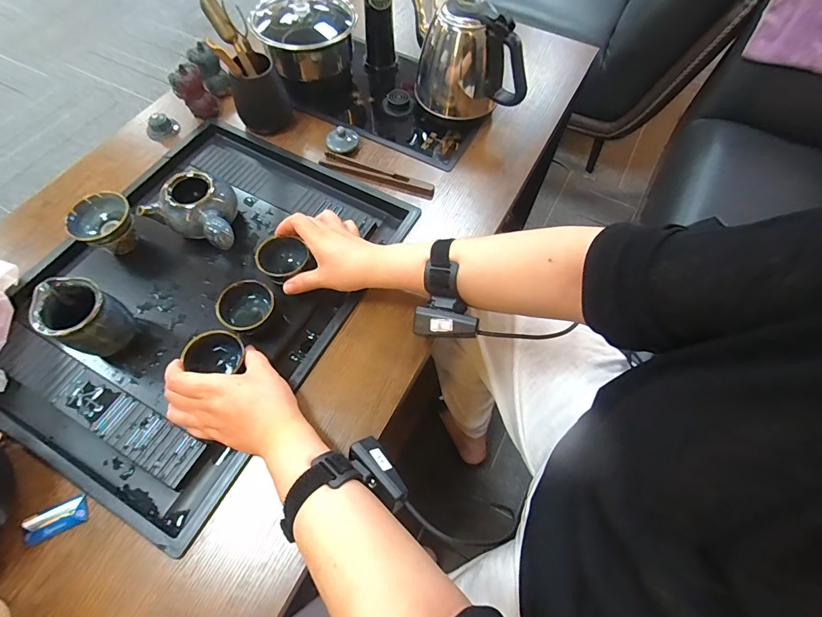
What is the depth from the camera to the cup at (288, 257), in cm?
52.1
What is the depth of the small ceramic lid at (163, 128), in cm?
64.8
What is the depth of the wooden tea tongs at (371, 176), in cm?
60.4
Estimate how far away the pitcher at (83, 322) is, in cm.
44.9
